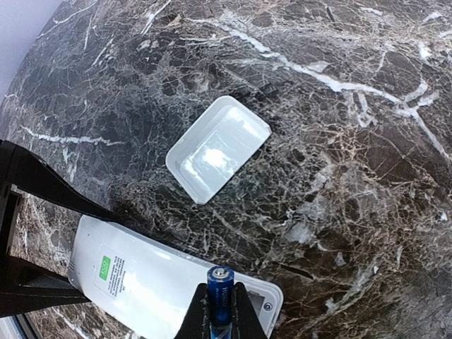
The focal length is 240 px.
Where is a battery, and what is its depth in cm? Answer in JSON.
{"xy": [219, 293], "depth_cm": 8.3}
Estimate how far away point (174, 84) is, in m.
0.168
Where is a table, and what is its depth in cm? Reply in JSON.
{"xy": [339, 106], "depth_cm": 11.8}
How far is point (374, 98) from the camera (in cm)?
11.1
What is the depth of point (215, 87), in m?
0.153
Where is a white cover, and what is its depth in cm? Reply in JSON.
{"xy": [219, 148], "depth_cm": 13.8}
